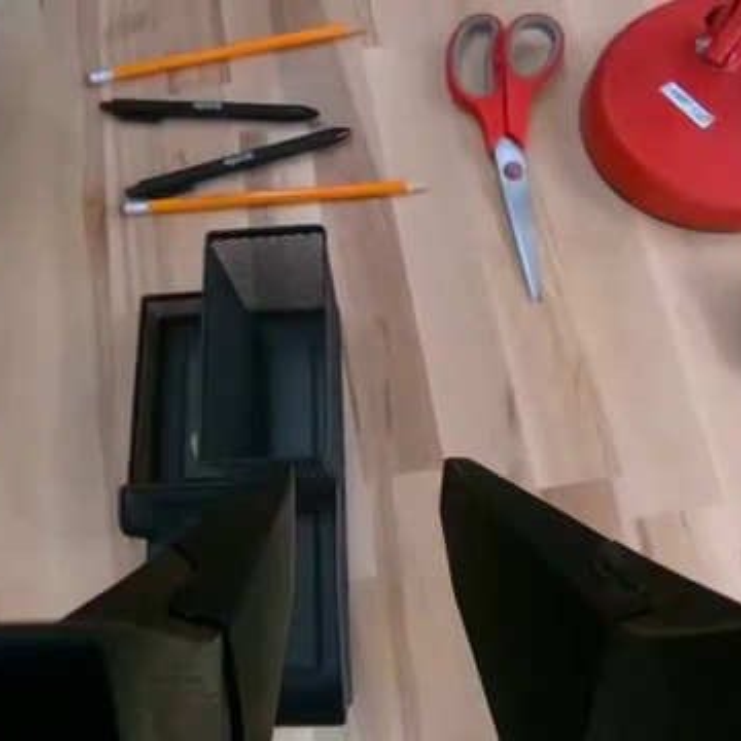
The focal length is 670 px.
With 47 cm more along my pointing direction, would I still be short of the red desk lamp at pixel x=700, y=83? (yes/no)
No.
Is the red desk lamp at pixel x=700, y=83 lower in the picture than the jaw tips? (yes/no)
No.
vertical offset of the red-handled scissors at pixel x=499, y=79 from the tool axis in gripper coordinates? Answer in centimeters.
Up: 8.1 cm.
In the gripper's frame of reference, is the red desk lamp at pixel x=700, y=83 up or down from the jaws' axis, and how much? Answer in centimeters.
Up: 7.7 cm.
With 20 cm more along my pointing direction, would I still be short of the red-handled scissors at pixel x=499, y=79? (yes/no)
Yes.
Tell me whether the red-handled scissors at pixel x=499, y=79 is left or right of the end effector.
Right.
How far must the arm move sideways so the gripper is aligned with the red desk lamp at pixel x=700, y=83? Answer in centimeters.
Right: 20.8 cm.
